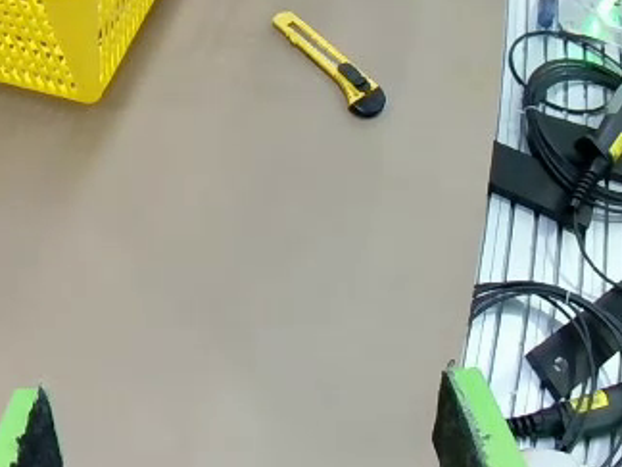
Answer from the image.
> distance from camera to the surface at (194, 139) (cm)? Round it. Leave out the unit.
59
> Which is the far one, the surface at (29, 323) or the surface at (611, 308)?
surface at (611, 308)
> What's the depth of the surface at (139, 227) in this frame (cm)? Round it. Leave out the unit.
54
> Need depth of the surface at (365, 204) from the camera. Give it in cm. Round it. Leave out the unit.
58
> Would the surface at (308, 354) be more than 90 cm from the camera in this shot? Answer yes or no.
no
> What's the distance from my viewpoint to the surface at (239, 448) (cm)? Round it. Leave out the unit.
47
